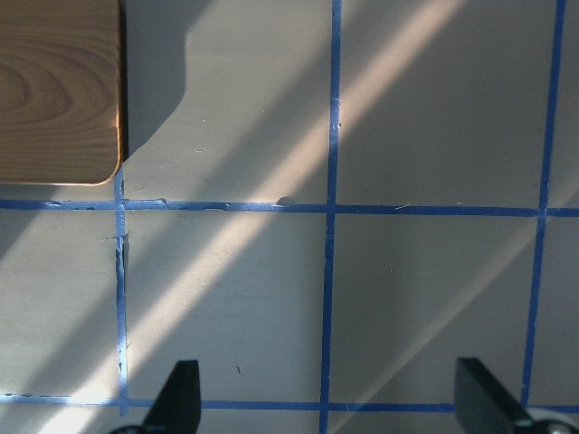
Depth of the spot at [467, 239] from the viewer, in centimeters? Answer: 47.9 cm
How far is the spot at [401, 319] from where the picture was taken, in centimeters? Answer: 49.0 cm
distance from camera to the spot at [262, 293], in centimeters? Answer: 48.7 cm
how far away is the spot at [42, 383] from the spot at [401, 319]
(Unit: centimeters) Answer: 43.5 cm
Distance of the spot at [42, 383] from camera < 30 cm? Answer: No
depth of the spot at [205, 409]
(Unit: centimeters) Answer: 50.3 cm
